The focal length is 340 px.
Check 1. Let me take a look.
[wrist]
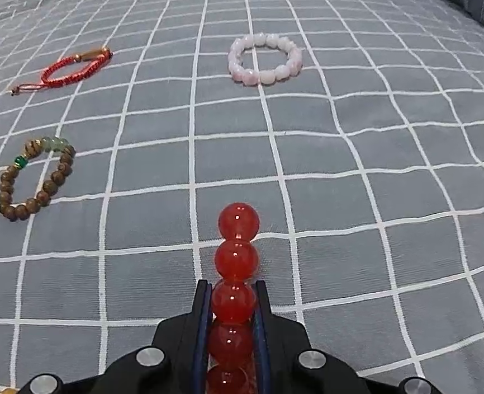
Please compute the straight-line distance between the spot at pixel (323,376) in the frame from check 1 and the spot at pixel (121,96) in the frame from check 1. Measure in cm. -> 23.7
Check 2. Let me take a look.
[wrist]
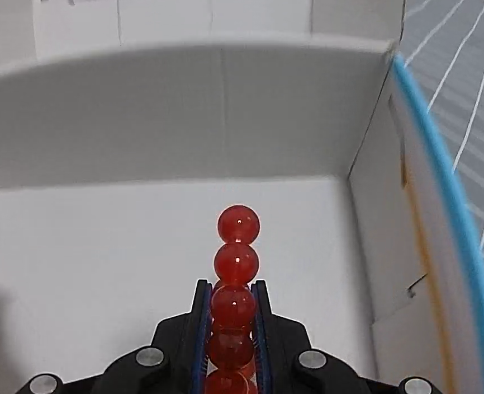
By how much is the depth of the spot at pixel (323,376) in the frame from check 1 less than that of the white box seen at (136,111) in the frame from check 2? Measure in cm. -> 13.1
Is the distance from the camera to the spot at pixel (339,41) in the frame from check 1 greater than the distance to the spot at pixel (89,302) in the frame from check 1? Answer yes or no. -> yes
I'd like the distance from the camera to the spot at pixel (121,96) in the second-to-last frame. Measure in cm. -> 24.3
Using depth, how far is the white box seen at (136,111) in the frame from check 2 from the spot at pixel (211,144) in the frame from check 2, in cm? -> 5.5
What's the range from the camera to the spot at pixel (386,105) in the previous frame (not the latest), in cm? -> 22.9
